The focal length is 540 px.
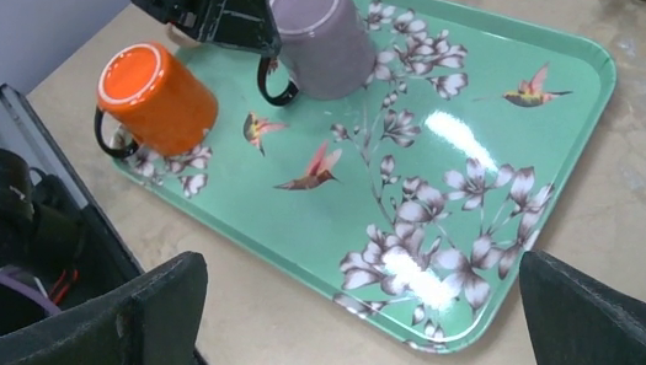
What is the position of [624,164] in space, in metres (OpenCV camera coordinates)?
(0.244, -0.015, 0.414)

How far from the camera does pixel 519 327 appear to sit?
0.388 meters

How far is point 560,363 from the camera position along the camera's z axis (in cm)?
11.3

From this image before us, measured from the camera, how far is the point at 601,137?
43.1 cm

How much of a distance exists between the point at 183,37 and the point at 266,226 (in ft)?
0.816

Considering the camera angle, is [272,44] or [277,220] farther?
[277,220]

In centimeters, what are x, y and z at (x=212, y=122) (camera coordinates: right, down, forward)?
(-11.5, -6.3, 57.7)

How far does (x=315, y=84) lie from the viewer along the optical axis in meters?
0.529

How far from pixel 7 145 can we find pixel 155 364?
67.1cm

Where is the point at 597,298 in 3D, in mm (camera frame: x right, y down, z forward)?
(53, 22, 99)

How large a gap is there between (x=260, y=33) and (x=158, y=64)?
0.531ft

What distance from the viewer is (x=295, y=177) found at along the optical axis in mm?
514

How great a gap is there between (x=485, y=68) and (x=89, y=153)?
0.446 m

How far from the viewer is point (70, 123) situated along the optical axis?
66.6cm

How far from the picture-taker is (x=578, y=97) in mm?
449

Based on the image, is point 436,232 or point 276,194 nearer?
point 436,232

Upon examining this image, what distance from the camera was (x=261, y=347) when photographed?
45.5cm

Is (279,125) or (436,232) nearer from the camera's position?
(436,232)

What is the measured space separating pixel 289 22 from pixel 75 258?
0.310m

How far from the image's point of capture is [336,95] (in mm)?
534

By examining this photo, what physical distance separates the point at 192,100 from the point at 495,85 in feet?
0.970

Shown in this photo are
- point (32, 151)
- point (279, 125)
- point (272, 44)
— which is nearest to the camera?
point (272, 44)

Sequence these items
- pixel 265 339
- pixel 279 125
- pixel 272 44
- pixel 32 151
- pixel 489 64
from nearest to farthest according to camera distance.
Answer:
pixel 272 44 → pixel 265 339 → pixel 489 64 → pixel 279 125 → pixel 32 151
